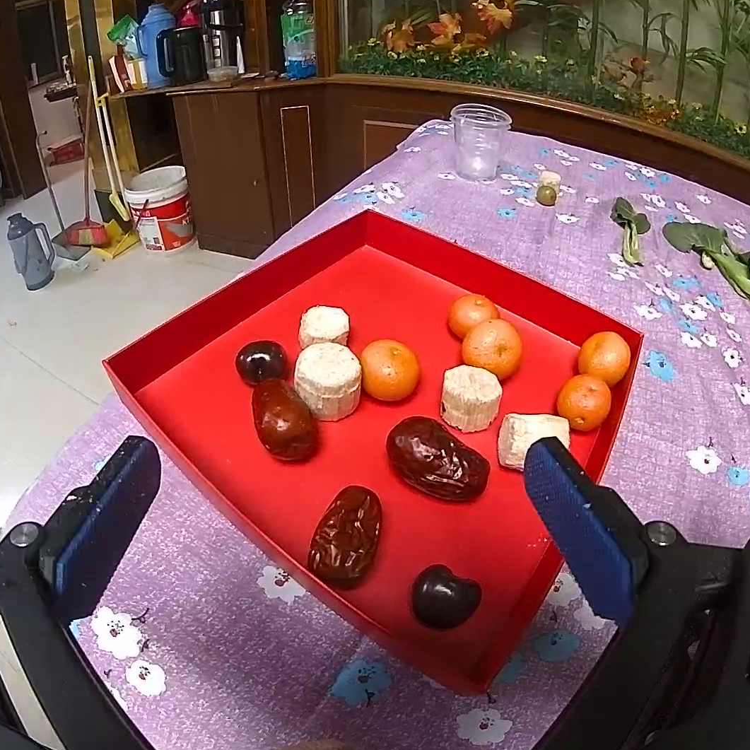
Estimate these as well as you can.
### Suppose the image is rotated so its right edge becomes the top edge. Would the small orange at (389, 367) be below or above the stray orange at (606, 355)?
Below

### Which way should I push the stray orange at (606, 355) to get it farther from the small orange at (389, 367): right or left, from the camera's view?
Right

### Which half of the picture would contain the part of the purple flowered cloth at (205, 639), left or right, after a flip that keeps the left and right edges where they are?
Left

